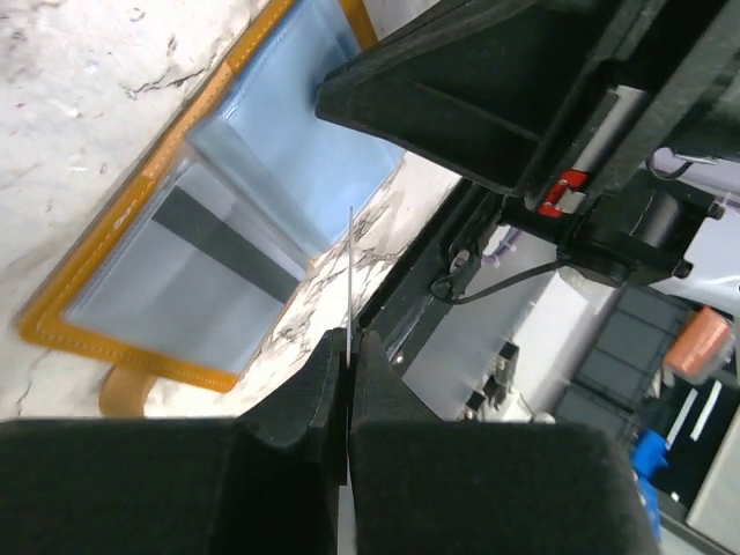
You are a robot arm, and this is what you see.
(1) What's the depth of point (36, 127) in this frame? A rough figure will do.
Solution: 11 cm
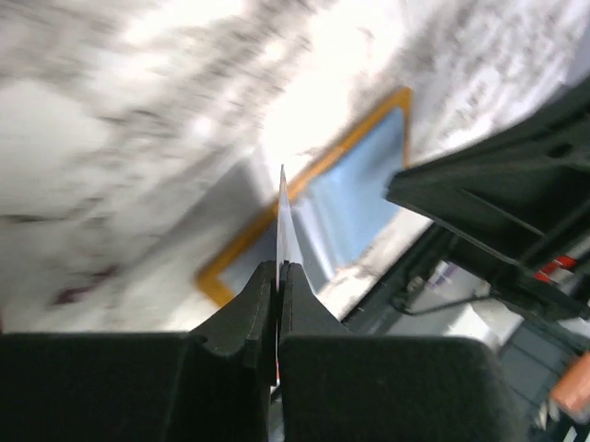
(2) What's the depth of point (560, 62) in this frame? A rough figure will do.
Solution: 44 cm
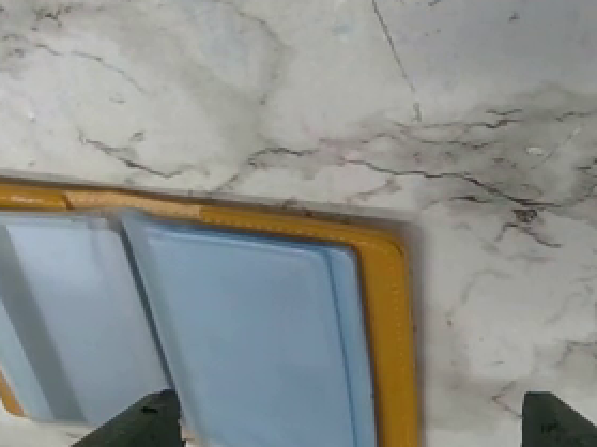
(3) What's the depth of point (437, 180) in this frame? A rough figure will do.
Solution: 21 cm
